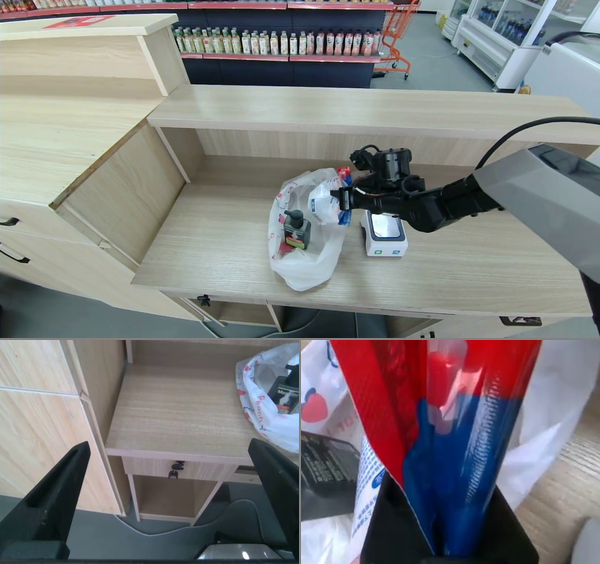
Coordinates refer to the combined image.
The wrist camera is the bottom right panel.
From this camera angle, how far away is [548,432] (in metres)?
0.184

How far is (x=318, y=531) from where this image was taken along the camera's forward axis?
0.228 metres

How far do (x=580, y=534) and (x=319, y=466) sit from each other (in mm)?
182

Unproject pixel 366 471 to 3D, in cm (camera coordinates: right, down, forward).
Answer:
(-3.7, 0.9, 12.2)

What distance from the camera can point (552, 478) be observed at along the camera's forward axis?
22.2 centimetres

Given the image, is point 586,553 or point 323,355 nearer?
point 586,553

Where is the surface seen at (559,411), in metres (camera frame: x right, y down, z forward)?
(0.065, -0.025, 0.184)

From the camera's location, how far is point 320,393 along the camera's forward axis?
0.227 m

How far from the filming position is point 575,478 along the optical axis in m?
0.219

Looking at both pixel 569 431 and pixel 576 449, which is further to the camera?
pixel 576 449

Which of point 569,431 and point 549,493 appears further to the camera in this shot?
point 549,493

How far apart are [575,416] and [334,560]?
0.199 meters

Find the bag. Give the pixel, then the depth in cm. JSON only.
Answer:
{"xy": [303, 540], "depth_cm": 22.0}

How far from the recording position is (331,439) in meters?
0.233

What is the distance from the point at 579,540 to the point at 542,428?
0.265 ft

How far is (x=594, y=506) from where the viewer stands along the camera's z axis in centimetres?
21.3

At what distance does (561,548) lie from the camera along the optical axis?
0.703 ft

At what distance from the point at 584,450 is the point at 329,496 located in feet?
0.591
